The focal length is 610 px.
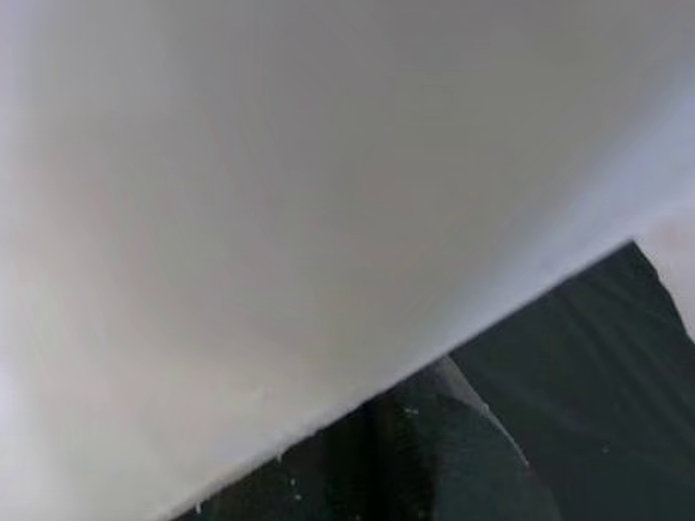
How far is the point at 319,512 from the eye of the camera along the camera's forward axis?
0.066m

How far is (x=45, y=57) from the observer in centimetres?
9.4

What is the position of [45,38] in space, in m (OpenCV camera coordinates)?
(-0.048, -0.036, 0.094)

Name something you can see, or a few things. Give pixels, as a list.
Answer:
- white tabletop (193, 175)

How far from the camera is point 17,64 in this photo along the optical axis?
0.309 ft

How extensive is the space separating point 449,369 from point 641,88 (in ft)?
0.256

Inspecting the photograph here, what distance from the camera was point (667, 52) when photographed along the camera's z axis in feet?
0.371

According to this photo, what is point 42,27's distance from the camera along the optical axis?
0.094 metres

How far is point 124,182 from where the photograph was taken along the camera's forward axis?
0.309 feet

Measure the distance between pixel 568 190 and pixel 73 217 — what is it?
0.091 meters

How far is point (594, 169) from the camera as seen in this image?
0.403ft

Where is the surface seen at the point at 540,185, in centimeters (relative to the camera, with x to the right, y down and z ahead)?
(3.6, -1.4, 11.7)

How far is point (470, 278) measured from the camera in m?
0.117
